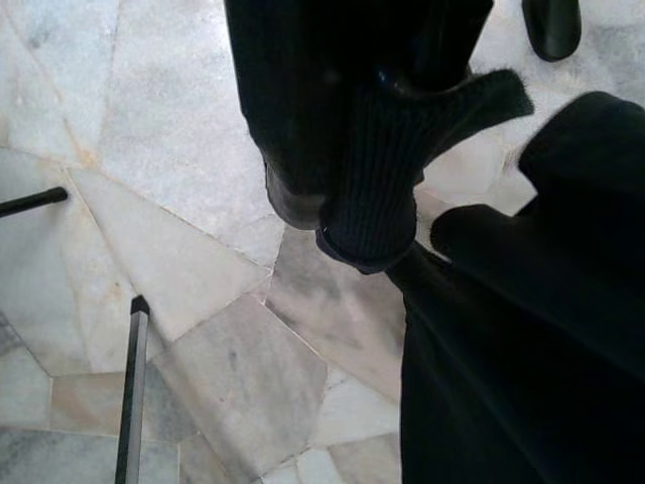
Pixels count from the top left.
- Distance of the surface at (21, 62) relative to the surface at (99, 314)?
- Estimated: 16.4 inches.
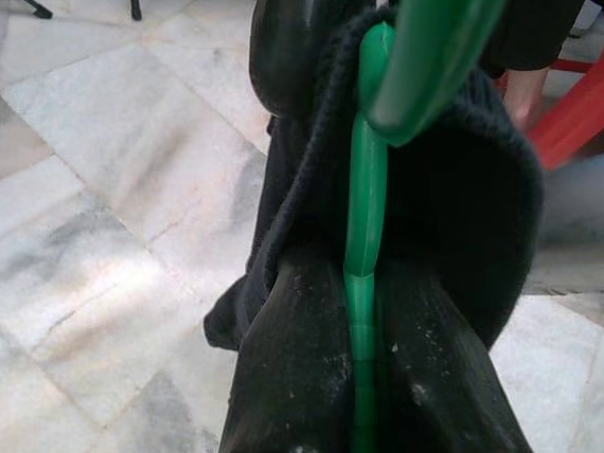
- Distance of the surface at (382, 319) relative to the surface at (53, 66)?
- Estimated: 46.2 inches.
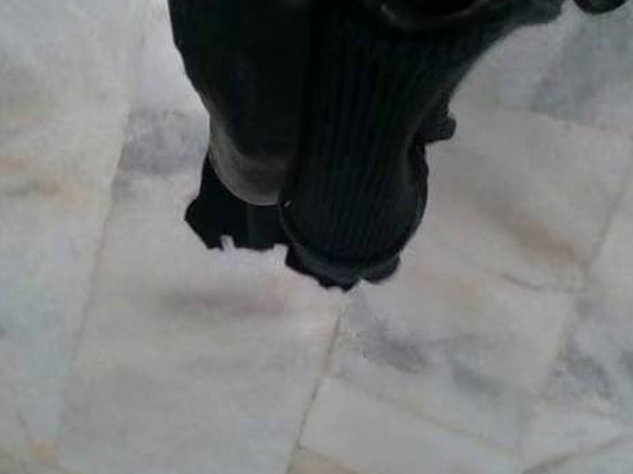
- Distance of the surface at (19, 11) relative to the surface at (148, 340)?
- Estimated: 16.8 inches.
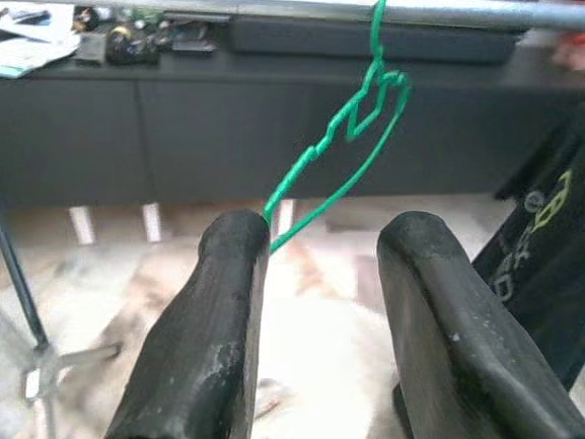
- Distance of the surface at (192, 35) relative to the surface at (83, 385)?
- Estimated: 32.5 inches.
